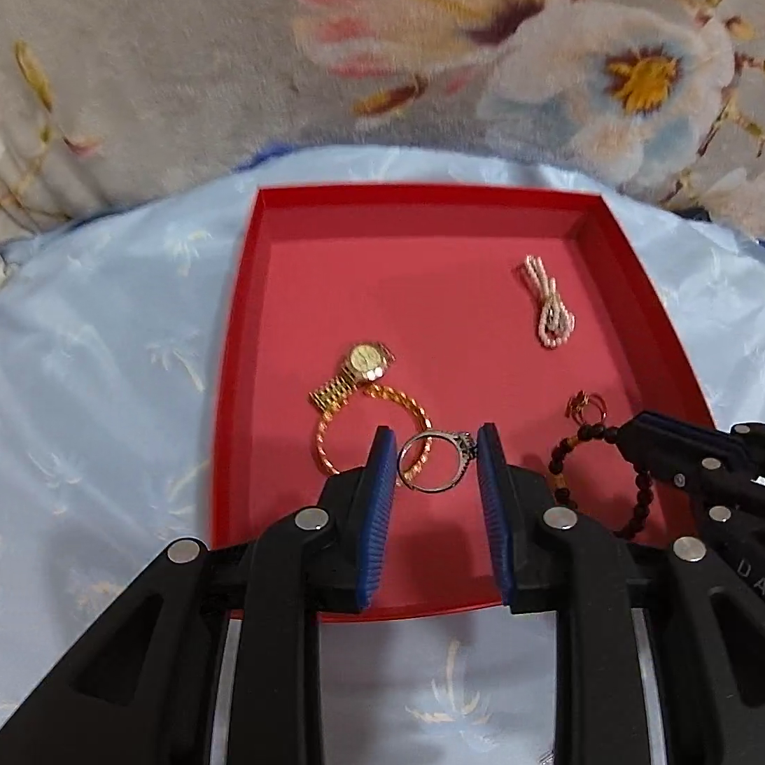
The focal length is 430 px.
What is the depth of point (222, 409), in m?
0.165
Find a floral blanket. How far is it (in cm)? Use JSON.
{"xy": [622, 55], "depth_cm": 25.1}
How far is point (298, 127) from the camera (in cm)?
29.3
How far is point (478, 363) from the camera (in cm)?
25.0
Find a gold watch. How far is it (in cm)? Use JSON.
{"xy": [365, 365], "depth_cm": 22.5}
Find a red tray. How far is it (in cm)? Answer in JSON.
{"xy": [404, 267], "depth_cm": 28.5}
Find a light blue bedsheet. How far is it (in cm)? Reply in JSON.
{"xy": [109, 427], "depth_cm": 18.9}
